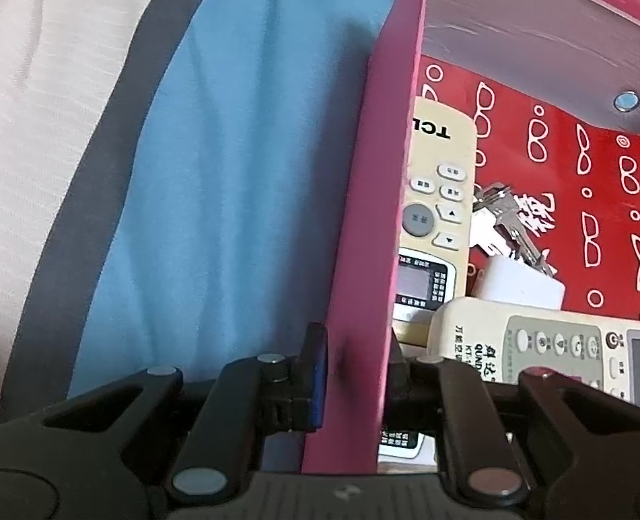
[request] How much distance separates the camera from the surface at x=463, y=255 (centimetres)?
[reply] 22.8 centimetres
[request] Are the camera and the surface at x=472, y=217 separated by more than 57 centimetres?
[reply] no
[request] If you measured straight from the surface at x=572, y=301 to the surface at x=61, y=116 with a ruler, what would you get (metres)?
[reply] 0.281 metres
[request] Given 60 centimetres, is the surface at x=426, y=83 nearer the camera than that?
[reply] yes
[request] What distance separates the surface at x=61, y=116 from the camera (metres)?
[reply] 0.224 metres
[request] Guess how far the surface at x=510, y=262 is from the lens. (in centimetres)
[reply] 22.8 centimetres
